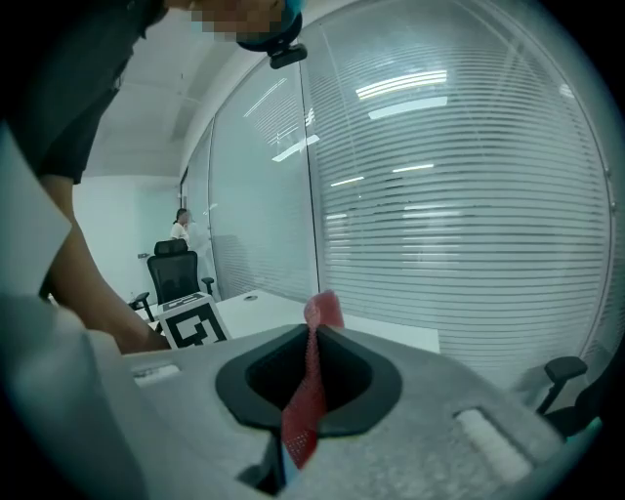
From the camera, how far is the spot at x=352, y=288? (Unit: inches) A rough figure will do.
Around 19 inches
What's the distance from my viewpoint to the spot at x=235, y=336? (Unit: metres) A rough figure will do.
Around 0.35 metres
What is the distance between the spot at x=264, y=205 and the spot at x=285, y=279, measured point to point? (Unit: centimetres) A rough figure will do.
Around 37 centimetres
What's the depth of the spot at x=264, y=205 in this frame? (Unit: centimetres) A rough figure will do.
Around 67 centimetres
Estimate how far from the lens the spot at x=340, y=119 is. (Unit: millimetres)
Around 409 millimetres
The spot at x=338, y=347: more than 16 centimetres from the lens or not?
Nope
